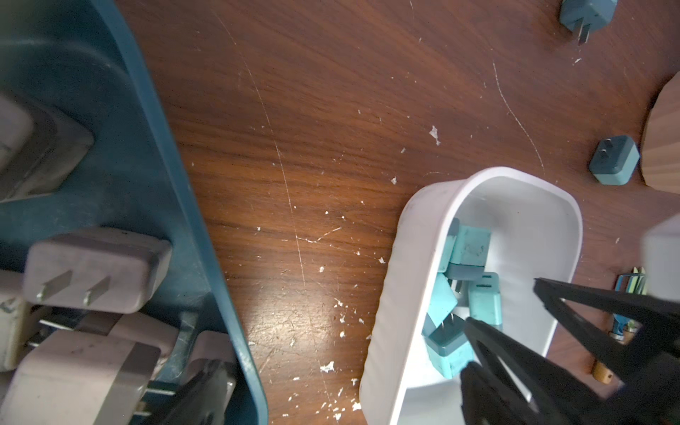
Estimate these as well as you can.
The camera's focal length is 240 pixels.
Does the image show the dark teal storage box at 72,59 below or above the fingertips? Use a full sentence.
The dark teal storage box at 72,59 appears above the fingertips in the image.
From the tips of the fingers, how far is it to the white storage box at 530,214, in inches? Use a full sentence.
The white storage box at 530,214 sits 9 in from the gripper's fingertips.
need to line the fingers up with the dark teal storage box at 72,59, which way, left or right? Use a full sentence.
Relative to my fingers, the dark teal storage box at 72,59 is on my left.
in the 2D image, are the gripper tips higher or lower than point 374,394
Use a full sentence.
The gripper tips are higher in the 2D image.
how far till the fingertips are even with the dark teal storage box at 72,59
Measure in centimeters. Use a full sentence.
Looking down the gripper's axis, the fingertips are behind the dark teal storage box at 72,59 by 8 cm.
